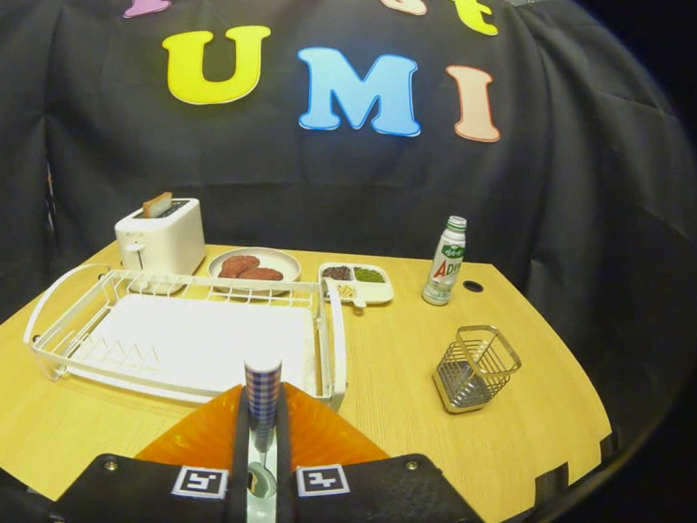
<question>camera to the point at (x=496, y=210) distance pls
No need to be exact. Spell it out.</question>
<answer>Ninety-five centimetres.</answer>
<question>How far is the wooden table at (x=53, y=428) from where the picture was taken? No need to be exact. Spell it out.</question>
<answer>Eighteen centimetres.</answer>
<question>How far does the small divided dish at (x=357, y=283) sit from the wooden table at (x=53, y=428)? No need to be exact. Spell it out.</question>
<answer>Sixty-one centimetres.</answer>
